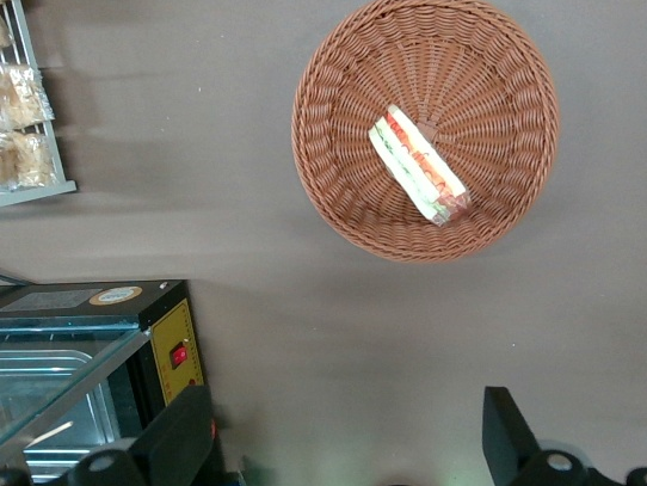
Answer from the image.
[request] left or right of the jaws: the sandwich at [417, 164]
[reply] Confirmed: right.
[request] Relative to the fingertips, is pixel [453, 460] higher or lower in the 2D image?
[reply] In the 2D image, pixel [453, 460] appears lower than the fingertips.
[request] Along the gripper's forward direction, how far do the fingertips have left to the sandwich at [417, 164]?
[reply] About 340 millimeters, forward only.
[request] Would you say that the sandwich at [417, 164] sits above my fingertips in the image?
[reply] Yes.
